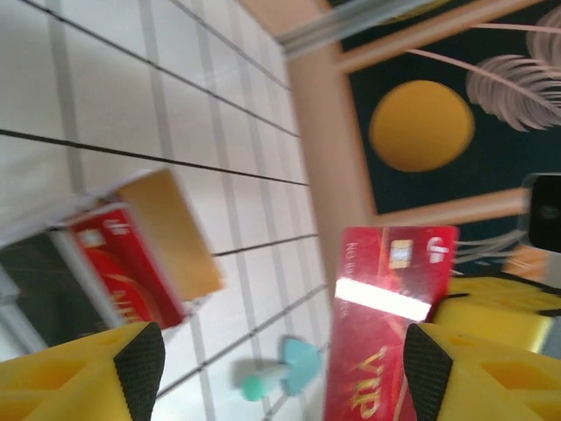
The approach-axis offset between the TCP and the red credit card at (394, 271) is 38 mm.
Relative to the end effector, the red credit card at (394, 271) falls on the right.
